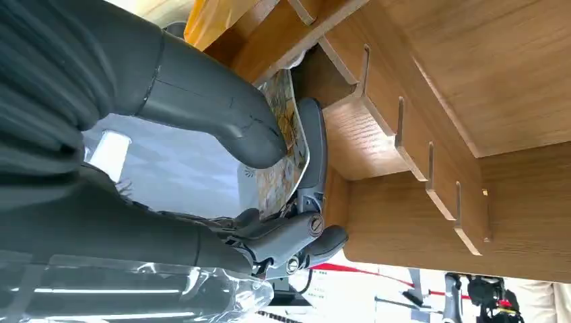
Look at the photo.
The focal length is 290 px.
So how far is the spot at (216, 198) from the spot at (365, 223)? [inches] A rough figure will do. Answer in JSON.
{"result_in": 111}
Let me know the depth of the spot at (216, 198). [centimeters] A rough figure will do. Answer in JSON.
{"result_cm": 296}
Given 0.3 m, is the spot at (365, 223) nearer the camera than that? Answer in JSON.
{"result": true}
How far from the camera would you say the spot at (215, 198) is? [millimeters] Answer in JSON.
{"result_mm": 2961}
